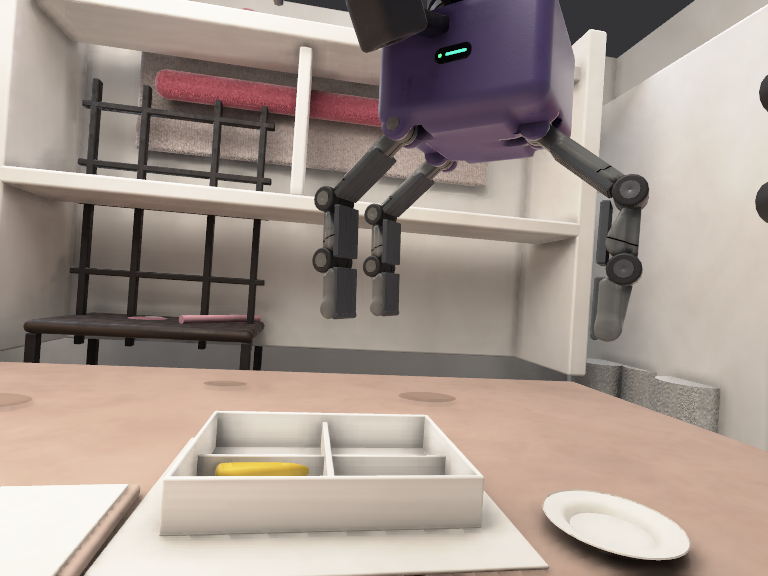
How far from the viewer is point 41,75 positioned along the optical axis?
4.475 ft

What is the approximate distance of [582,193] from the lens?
1.52 m

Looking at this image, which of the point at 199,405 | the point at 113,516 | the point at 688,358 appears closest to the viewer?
the point at 113,516

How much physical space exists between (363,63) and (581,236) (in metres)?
0.97

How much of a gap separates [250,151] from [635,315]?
5.451ft

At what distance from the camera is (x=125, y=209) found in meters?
1.65

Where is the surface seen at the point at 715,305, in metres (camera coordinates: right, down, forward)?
(1.090, 0.058, 1.443)

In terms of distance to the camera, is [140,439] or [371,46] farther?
[140,439]

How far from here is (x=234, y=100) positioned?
1567 mm

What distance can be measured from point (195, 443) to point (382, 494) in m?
0.23

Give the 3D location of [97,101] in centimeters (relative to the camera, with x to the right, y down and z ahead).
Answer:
(-97.7, -63.6, 149.7)

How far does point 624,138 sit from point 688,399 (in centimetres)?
114.0

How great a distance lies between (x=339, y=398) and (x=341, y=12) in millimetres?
1974

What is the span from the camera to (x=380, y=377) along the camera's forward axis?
1267 mm

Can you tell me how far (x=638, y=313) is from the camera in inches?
69.96

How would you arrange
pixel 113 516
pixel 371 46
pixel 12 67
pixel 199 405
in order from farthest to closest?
pixel 12 67 → pixel 199 405 → pixel 113 516 → pixel 371 46

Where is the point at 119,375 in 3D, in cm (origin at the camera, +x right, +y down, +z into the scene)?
(-64.7, 21.4, 107.4)

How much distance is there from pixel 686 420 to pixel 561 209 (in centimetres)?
81.3

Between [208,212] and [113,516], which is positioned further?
[208,212]

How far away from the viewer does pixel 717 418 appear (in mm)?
1404

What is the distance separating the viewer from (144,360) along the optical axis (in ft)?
6.57

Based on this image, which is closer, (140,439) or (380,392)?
(140,439)

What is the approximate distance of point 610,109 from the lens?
2.04m
